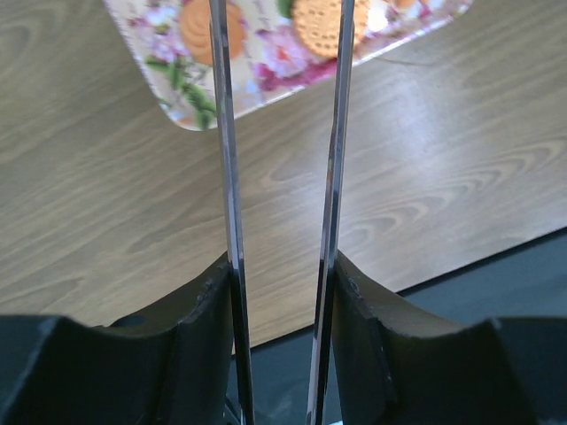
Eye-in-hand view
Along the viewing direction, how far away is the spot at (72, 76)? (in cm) Estimated at 23.5 cm.
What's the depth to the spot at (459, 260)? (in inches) About 11.7 in from the camera.
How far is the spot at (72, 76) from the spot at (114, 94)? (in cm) 2.9 cm
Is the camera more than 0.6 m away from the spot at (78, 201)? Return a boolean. false
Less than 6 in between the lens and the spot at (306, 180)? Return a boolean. false
